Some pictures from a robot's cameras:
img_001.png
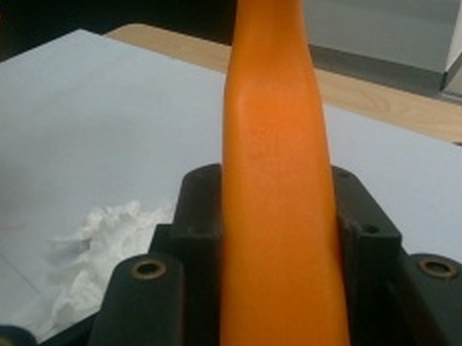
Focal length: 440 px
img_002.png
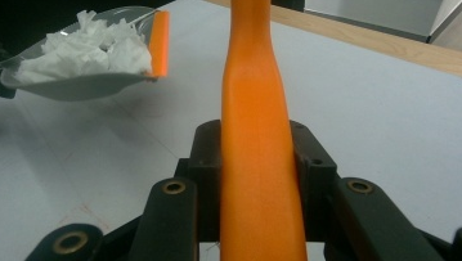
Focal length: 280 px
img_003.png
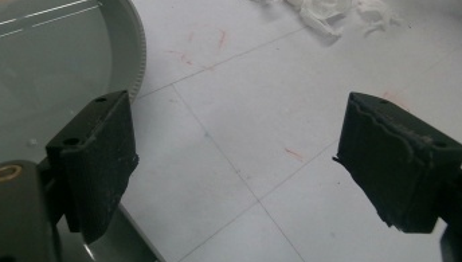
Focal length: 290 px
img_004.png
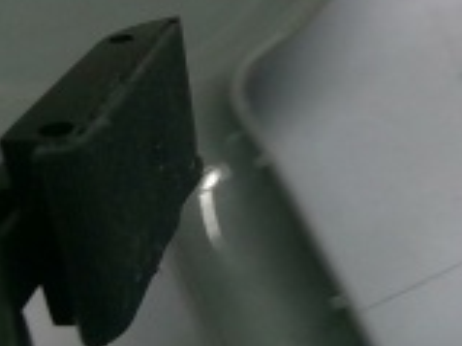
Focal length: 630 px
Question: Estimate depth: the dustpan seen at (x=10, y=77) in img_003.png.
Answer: 162mm

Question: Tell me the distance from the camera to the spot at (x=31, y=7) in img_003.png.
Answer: 190mm

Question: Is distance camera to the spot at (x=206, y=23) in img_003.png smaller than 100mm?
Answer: no

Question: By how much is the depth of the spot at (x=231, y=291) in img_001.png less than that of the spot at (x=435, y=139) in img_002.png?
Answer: 191mm

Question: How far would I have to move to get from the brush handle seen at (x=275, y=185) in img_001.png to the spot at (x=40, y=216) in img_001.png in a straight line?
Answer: 293mm

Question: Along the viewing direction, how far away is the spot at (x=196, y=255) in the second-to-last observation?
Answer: 142mm

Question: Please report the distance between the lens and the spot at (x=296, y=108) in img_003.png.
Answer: 208mm

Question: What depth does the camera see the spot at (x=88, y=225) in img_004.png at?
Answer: 81mm

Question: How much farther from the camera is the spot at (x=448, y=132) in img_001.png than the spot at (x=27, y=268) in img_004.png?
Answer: 325mm

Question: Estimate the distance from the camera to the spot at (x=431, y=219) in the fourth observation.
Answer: 168mm

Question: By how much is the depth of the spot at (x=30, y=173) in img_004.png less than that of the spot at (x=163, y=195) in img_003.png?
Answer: 73mm

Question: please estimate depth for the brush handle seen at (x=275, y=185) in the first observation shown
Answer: 87mm

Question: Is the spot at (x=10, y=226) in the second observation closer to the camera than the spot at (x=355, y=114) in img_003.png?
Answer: no

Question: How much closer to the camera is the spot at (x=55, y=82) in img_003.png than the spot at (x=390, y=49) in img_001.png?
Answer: 1513mm

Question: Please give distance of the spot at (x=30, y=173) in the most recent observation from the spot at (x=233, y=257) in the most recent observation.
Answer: 93mm

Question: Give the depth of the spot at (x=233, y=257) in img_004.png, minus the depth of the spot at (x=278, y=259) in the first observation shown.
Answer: 89mm

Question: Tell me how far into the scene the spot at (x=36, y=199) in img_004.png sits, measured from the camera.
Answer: 82mm

